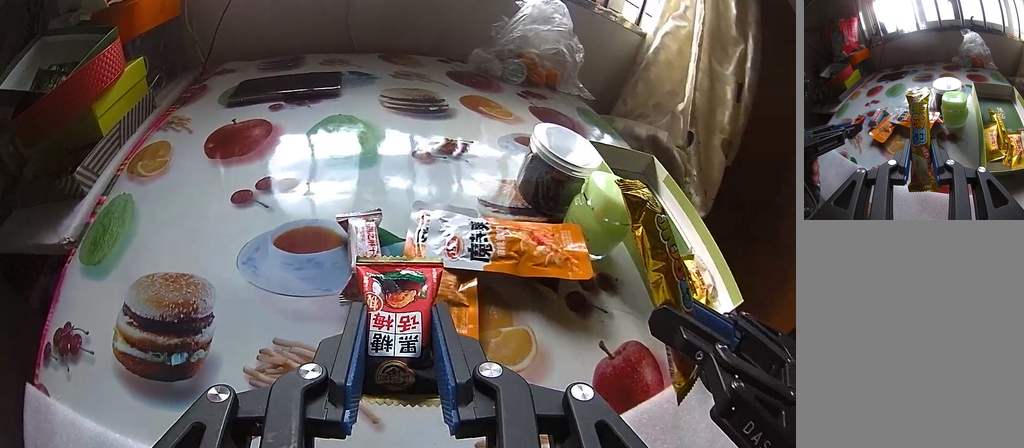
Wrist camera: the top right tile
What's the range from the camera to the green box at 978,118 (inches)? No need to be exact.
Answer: The camera is 7 in from the green box at 978,118.
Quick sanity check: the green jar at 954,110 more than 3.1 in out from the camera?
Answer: Yes
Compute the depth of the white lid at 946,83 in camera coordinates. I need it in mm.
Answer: The white lid at 946,83 sits about 230 mm away.
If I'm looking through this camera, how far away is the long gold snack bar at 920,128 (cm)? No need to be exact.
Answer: Its depth is about 11 cm.
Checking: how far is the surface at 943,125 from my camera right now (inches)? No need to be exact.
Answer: Around 9 in.
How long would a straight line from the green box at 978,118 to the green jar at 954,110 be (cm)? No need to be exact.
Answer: About 7 cm apart.
